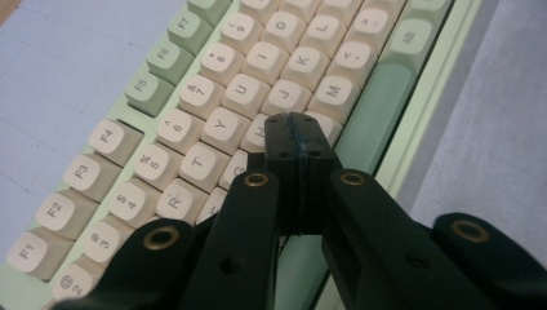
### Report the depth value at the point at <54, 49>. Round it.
22 cm

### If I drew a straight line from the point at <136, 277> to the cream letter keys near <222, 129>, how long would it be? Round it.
10 cm

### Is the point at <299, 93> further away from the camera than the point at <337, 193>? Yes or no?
yes

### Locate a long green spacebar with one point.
<370, 116>

